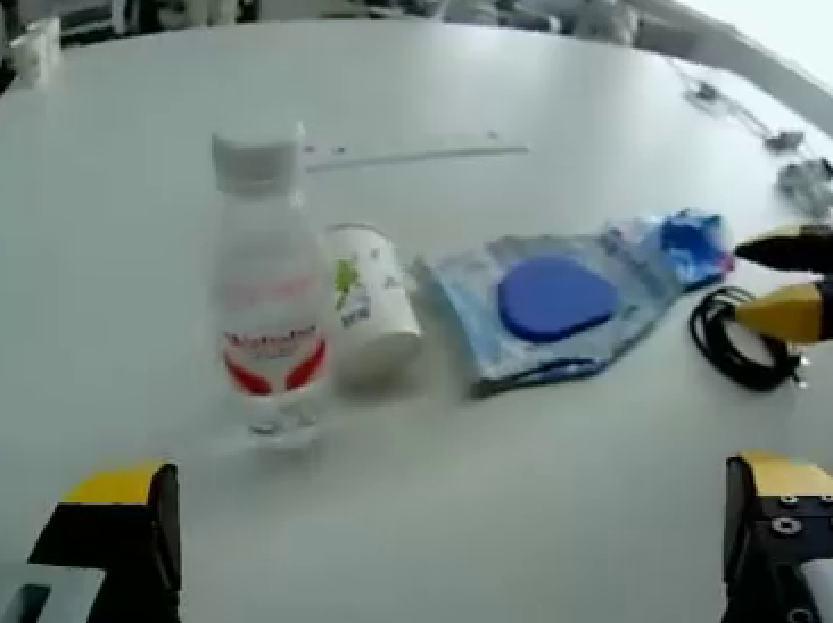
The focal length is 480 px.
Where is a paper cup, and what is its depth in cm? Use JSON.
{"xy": [376, 328], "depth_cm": 25.7}
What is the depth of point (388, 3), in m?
2.77
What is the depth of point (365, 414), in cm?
27.2
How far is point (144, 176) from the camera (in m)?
0.41
